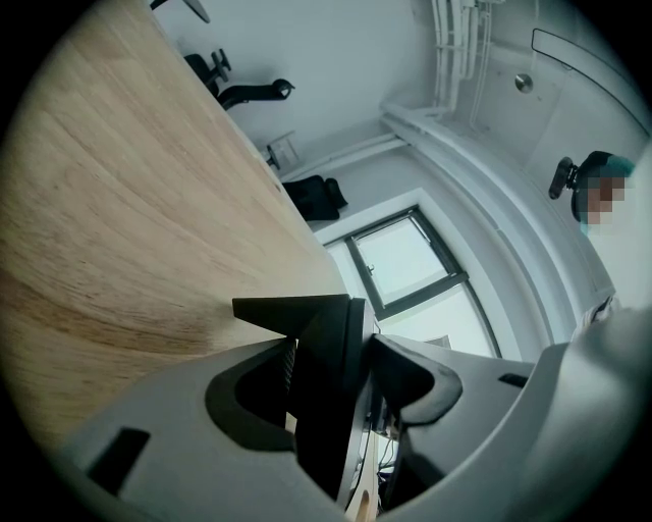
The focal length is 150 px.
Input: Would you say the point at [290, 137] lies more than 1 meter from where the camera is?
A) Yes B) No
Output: A)
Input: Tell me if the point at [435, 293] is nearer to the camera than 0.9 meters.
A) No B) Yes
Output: A)
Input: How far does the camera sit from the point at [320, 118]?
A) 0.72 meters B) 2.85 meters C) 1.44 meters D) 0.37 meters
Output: C)
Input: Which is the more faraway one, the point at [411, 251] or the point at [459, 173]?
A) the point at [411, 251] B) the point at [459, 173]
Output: A)
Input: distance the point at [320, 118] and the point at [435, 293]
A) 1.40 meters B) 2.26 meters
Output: B)
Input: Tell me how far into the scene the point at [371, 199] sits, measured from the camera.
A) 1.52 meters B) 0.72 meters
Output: A)
